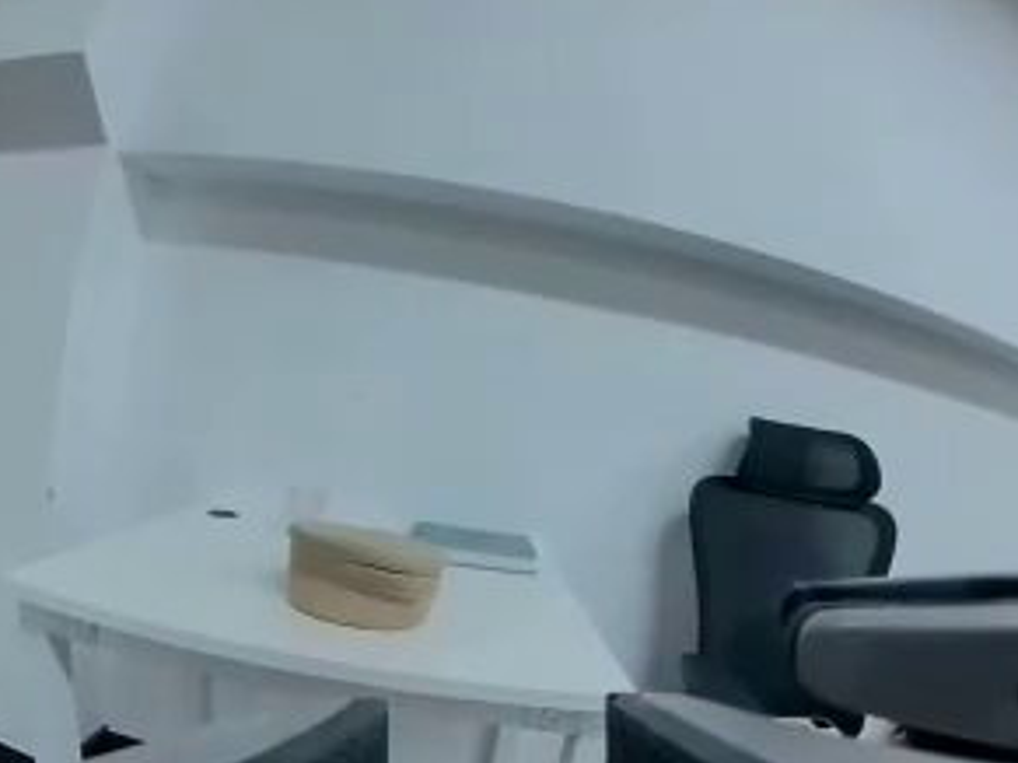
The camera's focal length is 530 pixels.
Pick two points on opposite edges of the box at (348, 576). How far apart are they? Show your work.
True span ≈ 19.2 cm
Opposite edges: (289, 566), (434, 591)
Apparent span = √((434 - 289)² + (591 - 566)²) = 147 px
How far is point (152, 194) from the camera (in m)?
1.05
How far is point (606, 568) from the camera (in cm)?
115.7
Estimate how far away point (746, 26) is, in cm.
96.1
